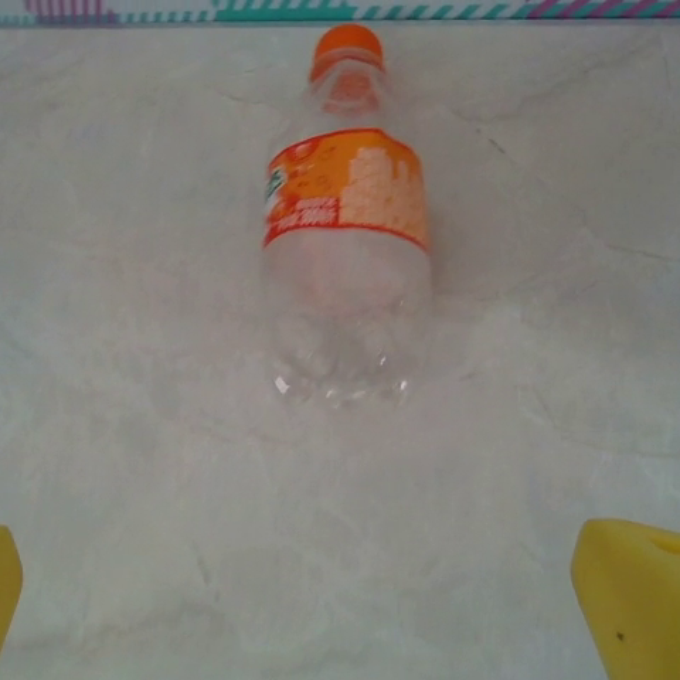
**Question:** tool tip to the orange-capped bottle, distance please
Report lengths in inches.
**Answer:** 4.2 in.

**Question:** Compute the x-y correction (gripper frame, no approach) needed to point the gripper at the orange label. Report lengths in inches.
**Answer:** 0.7 in to the right, 1.6 in up.

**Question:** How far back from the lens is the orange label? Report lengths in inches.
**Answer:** 7.0 in.

